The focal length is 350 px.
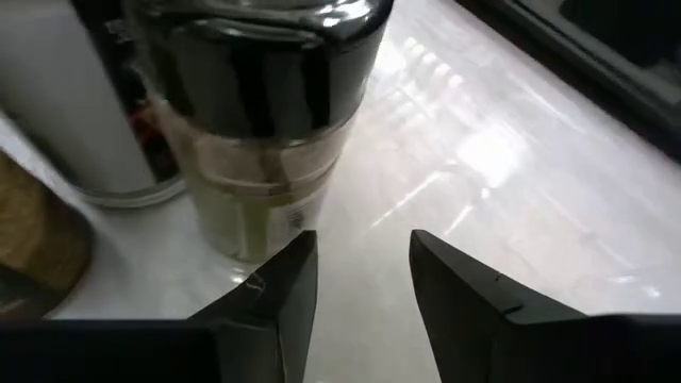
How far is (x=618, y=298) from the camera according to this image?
0.524 feet

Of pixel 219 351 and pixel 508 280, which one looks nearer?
pixel 219 351

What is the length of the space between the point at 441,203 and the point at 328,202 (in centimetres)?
5.5

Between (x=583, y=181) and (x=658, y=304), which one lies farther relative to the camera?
(x=583, y=181)

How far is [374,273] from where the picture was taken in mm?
141

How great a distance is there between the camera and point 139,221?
13.1 cm

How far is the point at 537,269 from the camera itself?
0.159 metres

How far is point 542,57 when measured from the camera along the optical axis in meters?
0.241

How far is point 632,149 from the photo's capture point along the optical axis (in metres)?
0.218

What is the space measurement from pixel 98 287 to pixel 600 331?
5.45 inches

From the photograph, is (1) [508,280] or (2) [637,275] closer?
(1) [508,280]

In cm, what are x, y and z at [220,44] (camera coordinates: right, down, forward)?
(-2.0, -2.4, 5.6)

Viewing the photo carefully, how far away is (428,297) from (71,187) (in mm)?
134

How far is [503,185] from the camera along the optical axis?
0.590ft

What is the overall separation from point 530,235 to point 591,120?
11.4cm

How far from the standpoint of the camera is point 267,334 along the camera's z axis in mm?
53

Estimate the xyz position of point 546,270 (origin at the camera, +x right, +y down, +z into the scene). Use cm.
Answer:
(9.7, 3.7, 15.9)
